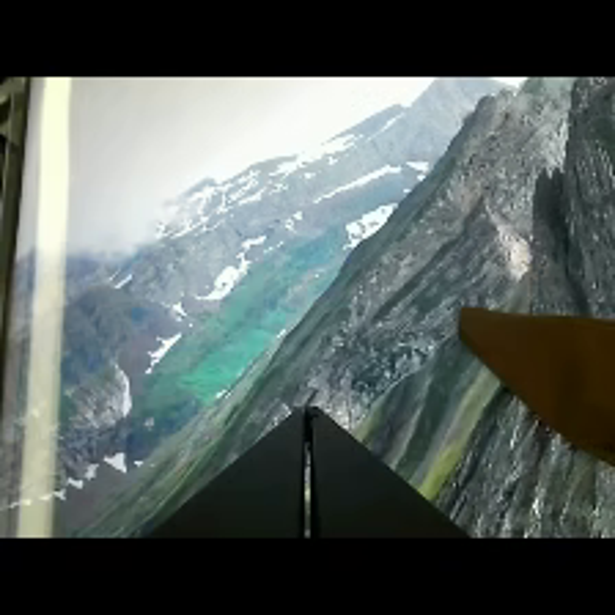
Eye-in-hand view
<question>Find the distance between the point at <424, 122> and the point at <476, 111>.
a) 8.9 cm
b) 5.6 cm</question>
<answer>b</answer>
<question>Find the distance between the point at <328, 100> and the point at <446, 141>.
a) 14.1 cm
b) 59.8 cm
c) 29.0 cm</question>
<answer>a</answer>
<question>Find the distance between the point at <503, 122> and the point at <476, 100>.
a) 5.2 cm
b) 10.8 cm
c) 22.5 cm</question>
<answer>a</answer>
